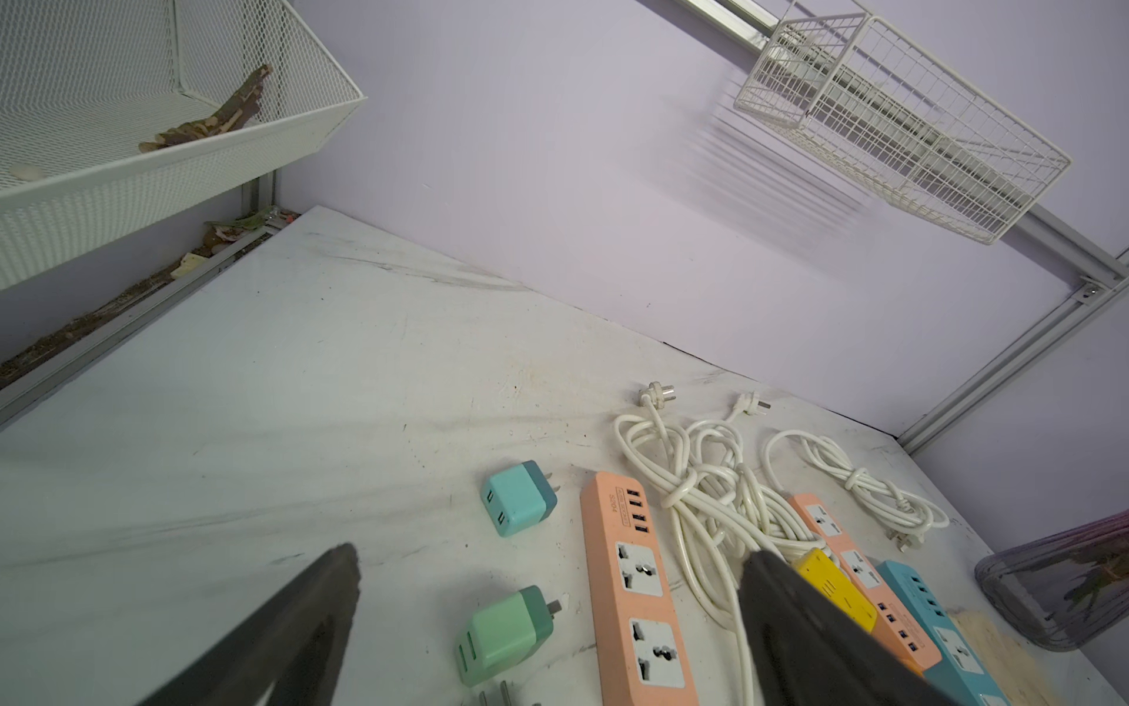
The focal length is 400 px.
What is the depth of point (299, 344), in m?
0.353
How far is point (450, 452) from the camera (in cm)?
33.6
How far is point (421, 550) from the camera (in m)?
0.269
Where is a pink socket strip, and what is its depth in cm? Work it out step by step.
Location: (635, 588)
Endpoints: (591, 596), (669, 586)
Size in pixels = sqrt((669 - 591)^2 + (596 - 586)^2) = 79 px
Real size ≈ 5.7 cm
Depth = focal length * real size / size in pixels = 400 * 5.7 / 79 = 28.9 cm
